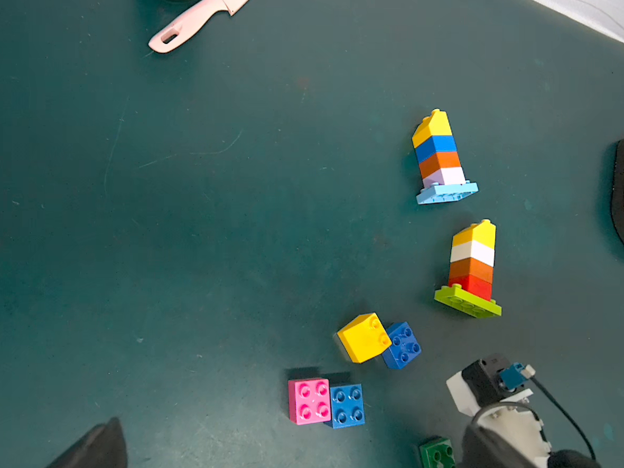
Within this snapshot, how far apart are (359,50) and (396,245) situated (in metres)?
0.226

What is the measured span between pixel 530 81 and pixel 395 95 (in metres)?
0.261

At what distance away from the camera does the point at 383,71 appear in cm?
44.6

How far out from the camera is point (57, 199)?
0.273 metres

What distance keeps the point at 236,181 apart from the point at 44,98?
16.9 cm

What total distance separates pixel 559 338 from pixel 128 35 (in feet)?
1.884

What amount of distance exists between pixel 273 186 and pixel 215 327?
13.7 centimetres

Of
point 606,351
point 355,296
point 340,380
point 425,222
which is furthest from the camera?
point 606,351

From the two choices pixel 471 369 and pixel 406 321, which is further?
pixel 406 321

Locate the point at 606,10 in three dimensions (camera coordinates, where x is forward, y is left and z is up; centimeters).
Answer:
(66.8, -51.6, 36.6)

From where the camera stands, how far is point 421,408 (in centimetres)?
35.2

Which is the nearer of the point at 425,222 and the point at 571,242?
the point at 425,222

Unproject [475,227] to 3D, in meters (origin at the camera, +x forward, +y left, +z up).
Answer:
(0.404, -0.179, 0.005)

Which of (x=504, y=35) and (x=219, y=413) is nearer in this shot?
(x=219, y=413)

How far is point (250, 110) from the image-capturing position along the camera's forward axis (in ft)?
1.181

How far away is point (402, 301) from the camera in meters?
0.374

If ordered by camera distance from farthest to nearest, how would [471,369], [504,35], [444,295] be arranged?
1. [504,35]
2. [444,295]
3. [471,369]

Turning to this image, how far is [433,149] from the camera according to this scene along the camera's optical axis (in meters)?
0.410

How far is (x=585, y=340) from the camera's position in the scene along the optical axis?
0.468m

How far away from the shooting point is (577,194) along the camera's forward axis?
21.11 inches

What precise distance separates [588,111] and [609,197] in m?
0.139

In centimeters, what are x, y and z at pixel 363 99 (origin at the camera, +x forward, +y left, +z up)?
(42.3, -5.8, 14.6)

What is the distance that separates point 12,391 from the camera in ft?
0.760
